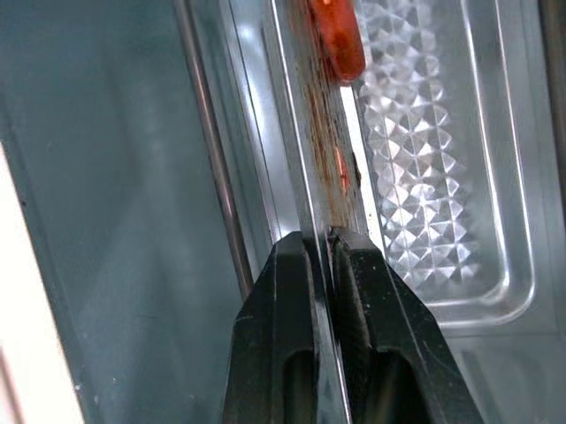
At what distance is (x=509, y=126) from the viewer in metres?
0.21

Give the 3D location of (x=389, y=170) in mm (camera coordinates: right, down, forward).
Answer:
(72, -27, 228)

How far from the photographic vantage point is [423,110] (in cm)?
22.1

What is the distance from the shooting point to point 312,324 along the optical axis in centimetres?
6.2

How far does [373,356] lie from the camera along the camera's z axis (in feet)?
0.19

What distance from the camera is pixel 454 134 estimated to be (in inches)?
8.64

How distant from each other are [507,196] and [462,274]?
0.06 m

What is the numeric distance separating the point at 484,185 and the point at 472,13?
0.10 metres

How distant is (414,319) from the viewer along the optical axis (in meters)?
0.06

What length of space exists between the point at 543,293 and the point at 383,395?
208 mm

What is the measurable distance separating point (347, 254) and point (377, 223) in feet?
0.55

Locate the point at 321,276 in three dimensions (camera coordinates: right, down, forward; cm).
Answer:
(1.0, 1.5, 7.9)

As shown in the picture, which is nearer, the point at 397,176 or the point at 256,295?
the point at 256,295

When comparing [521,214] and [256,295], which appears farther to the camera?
[521,214]

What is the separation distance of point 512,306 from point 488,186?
0.252ft

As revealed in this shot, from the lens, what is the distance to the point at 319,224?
84 mm

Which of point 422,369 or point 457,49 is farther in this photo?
point 457,49

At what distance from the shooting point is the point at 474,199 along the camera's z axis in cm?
22.3

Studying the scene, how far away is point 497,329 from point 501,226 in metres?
0.07

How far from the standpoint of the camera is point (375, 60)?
0.736 feet

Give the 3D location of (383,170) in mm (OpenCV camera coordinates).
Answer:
(69, -27, 229)
